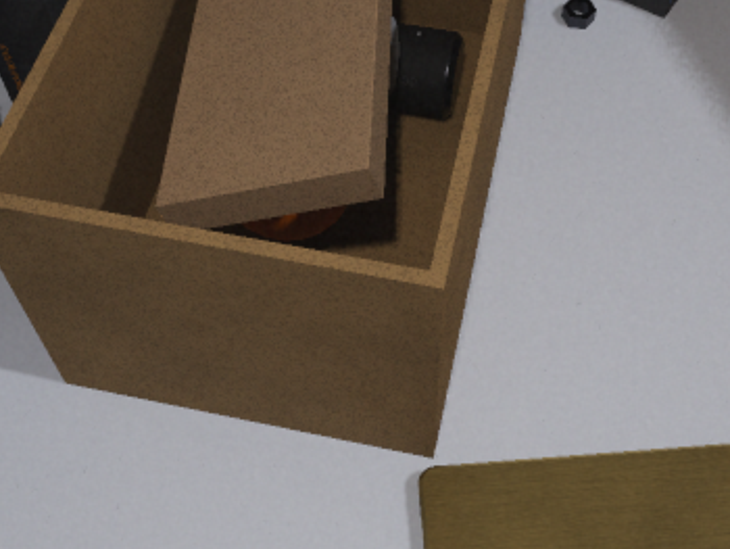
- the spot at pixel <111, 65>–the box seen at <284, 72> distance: 9.4 centimetres
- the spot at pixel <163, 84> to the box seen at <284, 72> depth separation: 10.6 centimetres
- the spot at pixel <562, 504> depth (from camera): 54.4 centimetres
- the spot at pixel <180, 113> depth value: 53.8 centimetres
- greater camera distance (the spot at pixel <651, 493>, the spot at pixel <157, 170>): The spot at pixel <157, 170>
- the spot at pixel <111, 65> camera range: 55.8 centimetres
